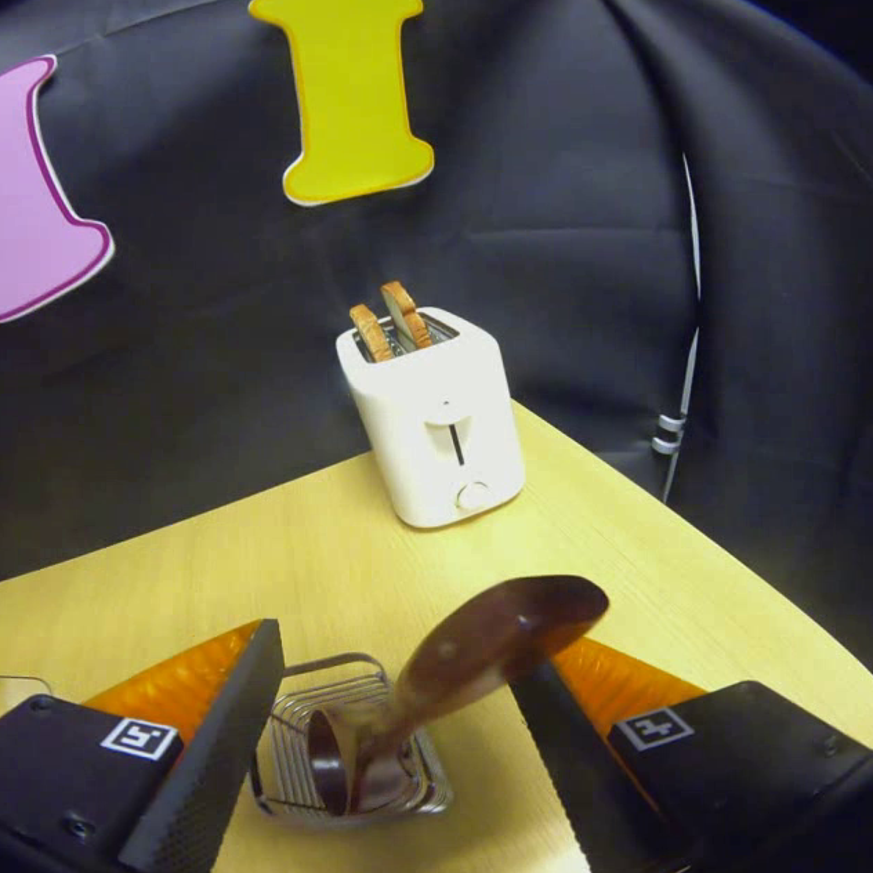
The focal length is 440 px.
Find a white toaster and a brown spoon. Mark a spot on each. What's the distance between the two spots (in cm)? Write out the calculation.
White toaster: pixel (430, 394), depth ≈ 31.1 cm
Brown spoon: pixel (521, 618), depth ≈ 8.1 cm
Gap across the image ≈ 7.9 cm
Depth gap = 31.1 − 8.1 = 23.0 cm
Total distance = √(gap across the image² + depth gap²) = √(7.9² + 23.0²) = 24.3 cm
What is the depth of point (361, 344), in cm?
40.4
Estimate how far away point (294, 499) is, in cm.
48.3
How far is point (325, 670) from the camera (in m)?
0.276
